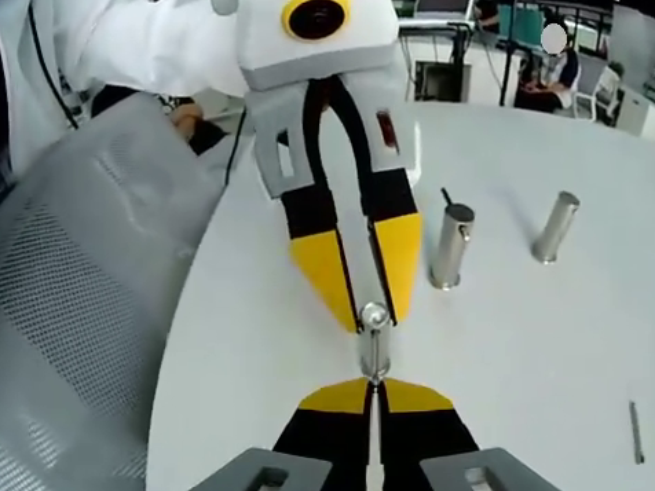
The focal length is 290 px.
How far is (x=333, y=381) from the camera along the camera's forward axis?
0.536 feet

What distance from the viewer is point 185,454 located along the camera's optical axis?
0.434ft

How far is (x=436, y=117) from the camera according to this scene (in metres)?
0.445

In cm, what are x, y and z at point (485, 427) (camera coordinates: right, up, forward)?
(8.7, -10.5, 12.6)

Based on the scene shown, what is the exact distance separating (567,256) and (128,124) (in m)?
0.453

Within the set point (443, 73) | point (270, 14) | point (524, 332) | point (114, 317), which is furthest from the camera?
point (443, 73)

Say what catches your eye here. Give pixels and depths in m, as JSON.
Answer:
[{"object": "held pin", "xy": [373, 329], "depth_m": 0.124}]

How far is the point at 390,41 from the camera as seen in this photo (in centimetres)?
10.9

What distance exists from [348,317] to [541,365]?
14.1 cm

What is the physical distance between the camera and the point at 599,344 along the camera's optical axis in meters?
0.138

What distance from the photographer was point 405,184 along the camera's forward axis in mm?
125

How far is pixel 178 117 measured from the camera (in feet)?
2.608

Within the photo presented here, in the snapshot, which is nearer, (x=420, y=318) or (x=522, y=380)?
(x=522, y=380)

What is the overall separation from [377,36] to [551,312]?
21.6cm

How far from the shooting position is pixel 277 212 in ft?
0.959

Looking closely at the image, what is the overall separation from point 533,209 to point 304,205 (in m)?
0.261

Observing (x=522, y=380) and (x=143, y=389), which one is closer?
(x=522, y=380)

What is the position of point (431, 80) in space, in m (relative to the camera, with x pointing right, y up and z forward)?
(0.886, 1.490, 2.191)
